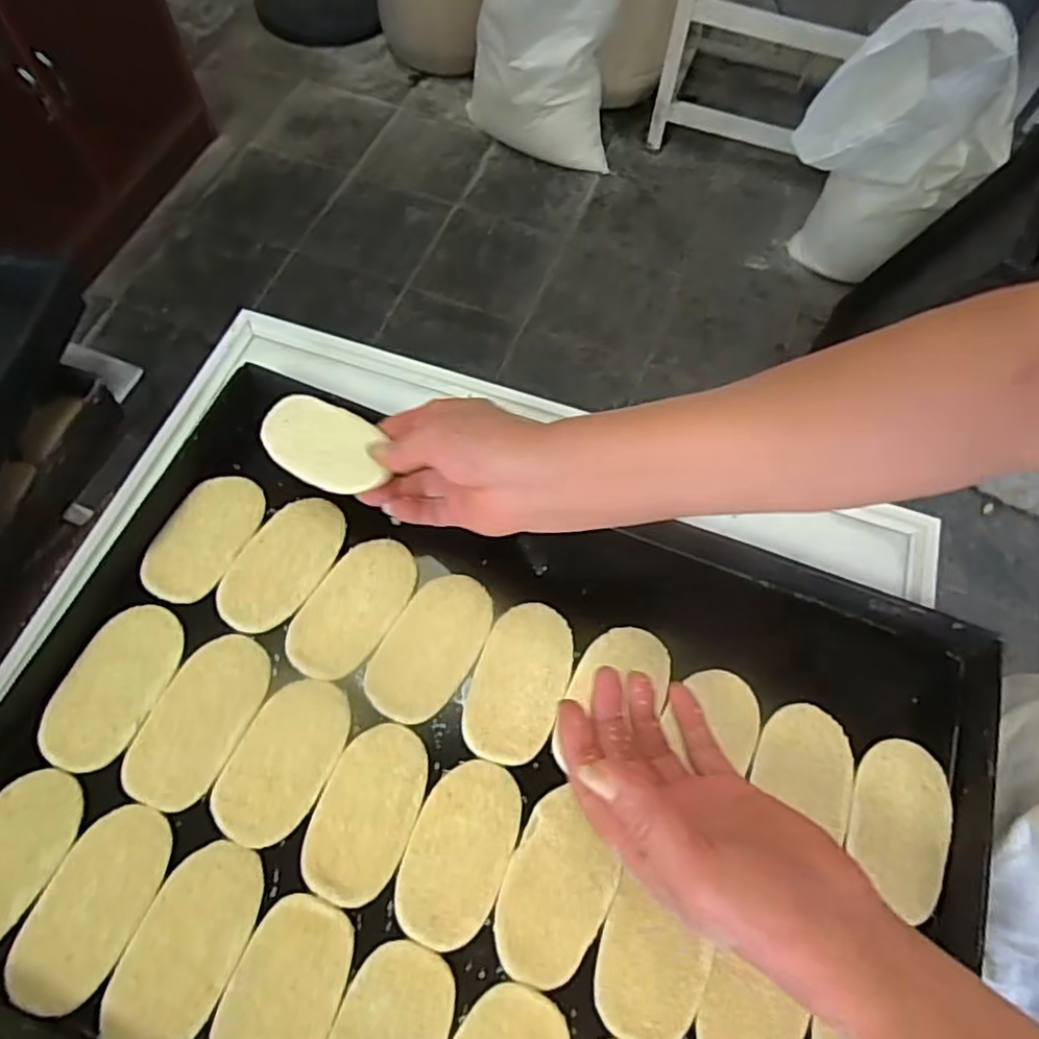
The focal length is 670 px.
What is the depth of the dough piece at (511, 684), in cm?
45.3
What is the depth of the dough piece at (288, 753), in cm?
43.1
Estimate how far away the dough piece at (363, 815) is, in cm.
41.9
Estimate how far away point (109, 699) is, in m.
0.441
